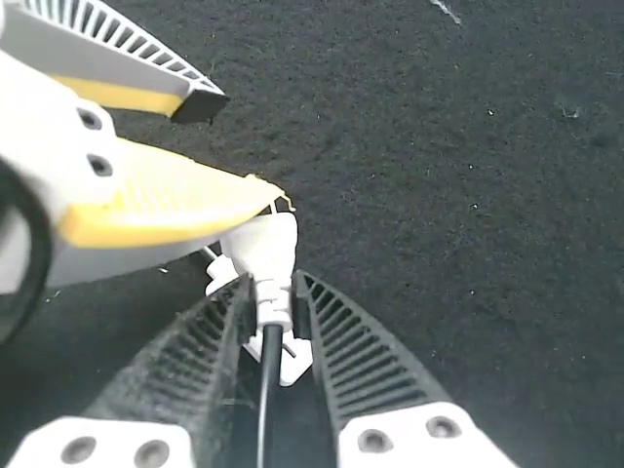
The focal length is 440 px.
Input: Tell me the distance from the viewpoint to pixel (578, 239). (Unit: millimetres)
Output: approx. 225 mm
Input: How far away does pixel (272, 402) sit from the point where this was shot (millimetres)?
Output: approx. 111 mm
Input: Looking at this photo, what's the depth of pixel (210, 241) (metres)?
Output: approx. 0.100 m
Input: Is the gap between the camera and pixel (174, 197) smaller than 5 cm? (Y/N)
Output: N
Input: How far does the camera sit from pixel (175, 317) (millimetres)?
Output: approx. 177 mm
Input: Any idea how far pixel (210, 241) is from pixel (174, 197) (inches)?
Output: approx. 0.5 in
